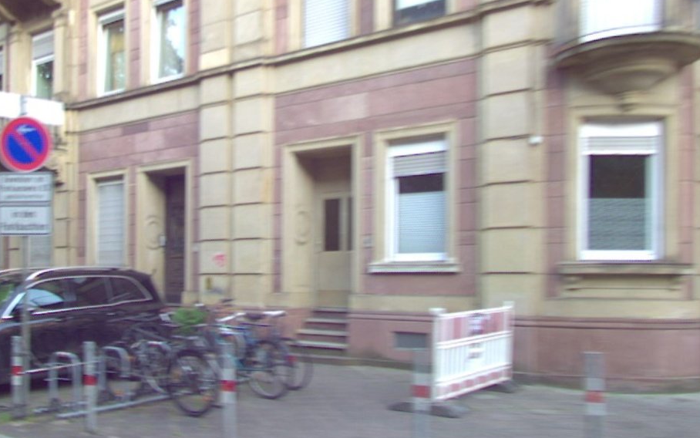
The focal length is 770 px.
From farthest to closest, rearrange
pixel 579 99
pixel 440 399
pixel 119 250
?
pixel 119 250
pixel 579 99
pixel 440 399

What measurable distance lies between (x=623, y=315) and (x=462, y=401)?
2.63 m

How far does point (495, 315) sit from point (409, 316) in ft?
7.12

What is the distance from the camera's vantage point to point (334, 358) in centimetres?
1222

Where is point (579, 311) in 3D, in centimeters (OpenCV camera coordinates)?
(291, 119, 1070)

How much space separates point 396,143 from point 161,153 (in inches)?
198

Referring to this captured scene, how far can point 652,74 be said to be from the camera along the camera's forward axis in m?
10.7

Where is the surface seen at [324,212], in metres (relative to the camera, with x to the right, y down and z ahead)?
(-0.48, -0.12, 13.76)

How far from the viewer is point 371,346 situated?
1208cm

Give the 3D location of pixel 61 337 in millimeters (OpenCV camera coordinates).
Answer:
(-3016, 1199, 7662)

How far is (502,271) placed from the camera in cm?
1111

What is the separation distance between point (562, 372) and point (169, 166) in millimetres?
8003

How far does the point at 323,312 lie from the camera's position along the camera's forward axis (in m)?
13.5

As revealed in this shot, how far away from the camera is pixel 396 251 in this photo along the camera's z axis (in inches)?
484

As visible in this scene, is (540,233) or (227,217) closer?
(540,233)

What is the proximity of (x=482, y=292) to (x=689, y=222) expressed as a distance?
272 centimetres

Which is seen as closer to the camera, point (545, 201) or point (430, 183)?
point (545, 201)

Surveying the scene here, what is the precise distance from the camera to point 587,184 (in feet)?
36.3

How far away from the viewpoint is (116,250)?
15615mm

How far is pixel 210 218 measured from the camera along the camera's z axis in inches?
547

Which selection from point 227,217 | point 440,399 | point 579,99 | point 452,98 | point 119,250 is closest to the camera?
point 440,399

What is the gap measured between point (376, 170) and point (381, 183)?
200mm

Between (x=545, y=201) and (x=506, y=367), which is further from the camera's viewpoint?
(x=545, y=201)
